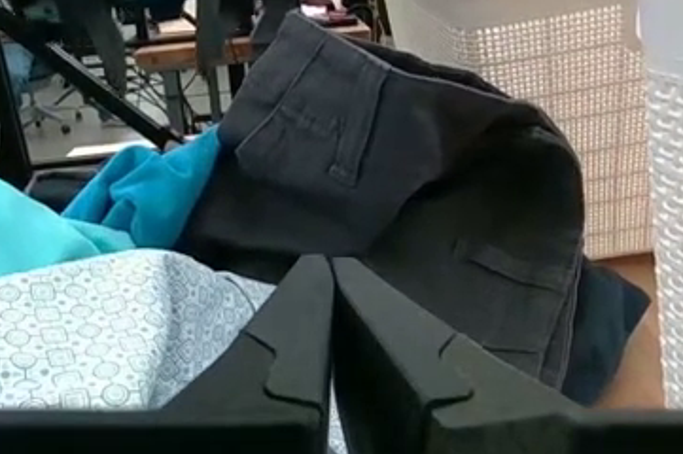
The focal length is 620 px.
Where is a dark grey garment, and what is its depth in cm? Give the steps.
Position in the image: (390, 167)
Endpoints: (219, 127), (580, 253)
Span in pixels = √((580 − 219)² + (253 − 127)²) = 382 px
Physical span ≈ 21.9 cm
Depth = focal length × physical span / span in pixels = 620 × 21.9 / 382 = 35.5 cm
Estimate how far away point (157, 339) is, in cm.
20.9
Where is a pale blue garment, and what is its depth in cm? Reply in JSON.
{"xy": [91, 333], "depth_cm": 20.3}
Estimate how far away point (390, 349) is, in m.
0.07
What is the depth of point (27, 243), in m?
0.26
